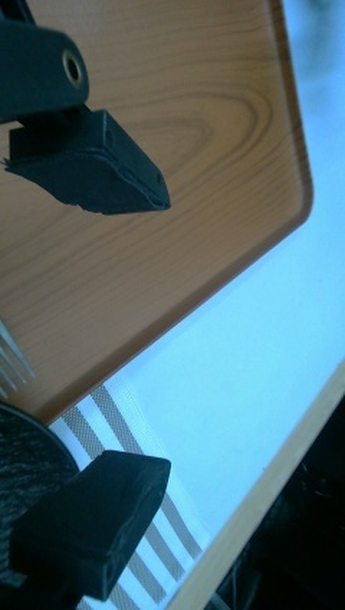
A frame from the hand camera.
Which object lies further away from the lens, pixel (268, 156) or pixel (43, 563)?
pixel (268, 156)
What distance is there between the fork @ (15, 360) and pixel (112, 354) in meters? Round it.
0.06
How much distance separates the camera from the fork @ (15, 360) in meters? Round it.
0.18
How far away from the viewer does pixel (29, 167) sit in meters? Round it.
0.07
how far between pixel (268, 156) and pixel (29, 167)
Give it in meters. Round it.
0.29
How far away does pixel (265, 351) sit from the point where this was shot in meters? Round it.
0.34
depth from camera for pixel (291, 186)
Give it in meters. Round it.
0.33
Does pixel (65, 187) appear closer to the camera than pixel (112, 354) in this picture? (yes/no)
Yes
